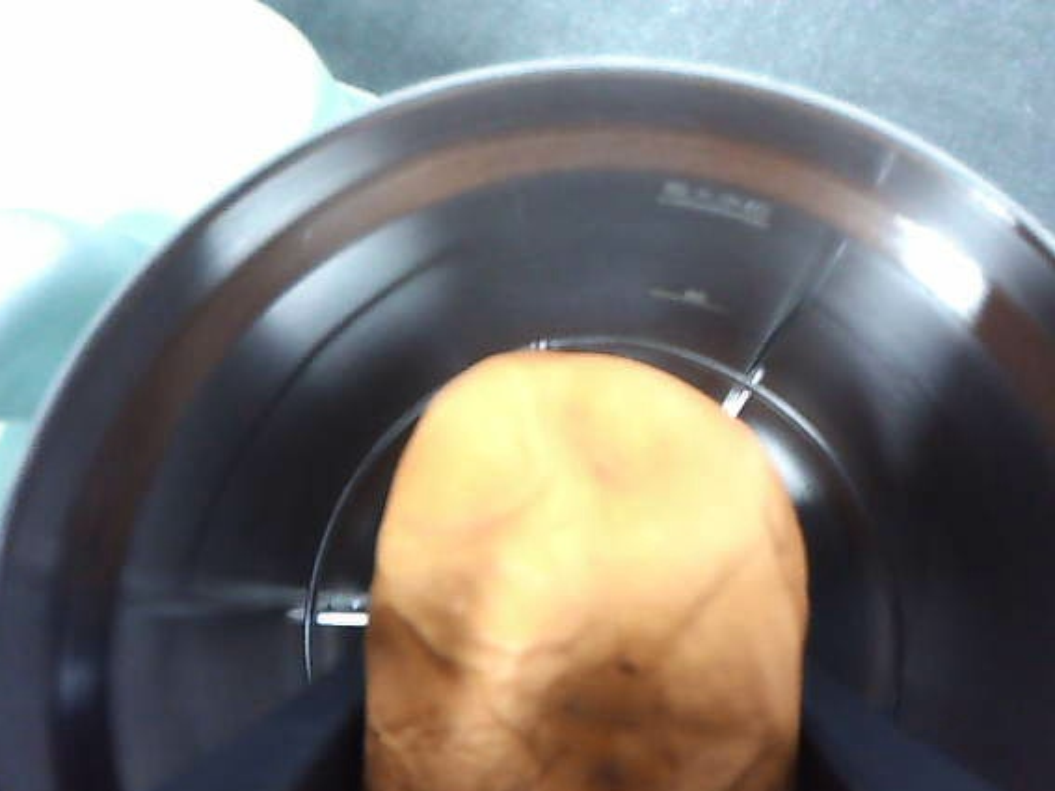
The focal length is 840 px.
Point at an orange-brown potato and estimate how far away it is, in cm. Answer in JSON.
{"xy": [590, 615], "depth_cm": 7.6}
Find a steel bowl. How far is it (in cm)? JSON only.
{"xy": [123, 371], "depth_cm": 10.7}
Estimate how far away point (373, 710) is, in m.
0.081
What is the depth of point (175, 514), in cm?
11.7
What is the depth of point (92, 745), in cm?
10.8
